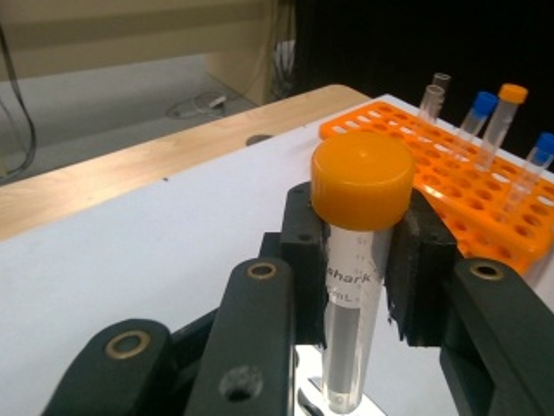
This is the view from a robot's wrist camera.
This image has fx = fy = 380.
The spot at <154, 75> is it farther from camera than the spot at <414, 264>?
yes
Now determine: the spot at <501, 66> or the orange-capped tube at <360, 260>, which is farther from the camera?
spot at <501, 66>
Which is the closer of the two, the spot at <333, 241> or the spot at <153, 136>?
spot at <333, 241>
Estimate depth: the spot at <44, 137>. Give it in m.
1.59
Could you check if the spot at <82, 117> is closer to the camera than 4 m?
yes
